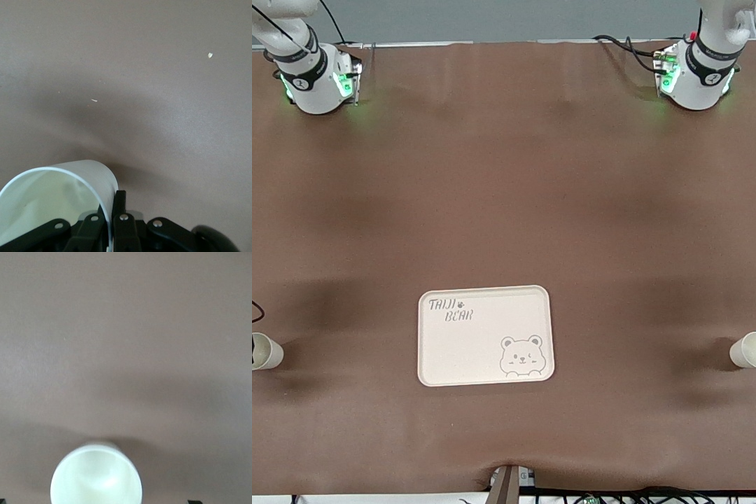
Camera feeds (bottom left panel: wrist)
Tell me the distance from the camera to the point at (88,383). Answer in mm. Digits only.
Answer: 328
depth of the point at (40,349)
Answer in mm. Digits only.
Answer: 325
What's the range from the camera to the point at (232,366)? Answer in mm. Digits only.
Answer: 338
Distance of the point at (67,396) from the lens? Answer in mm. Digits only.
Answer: 327
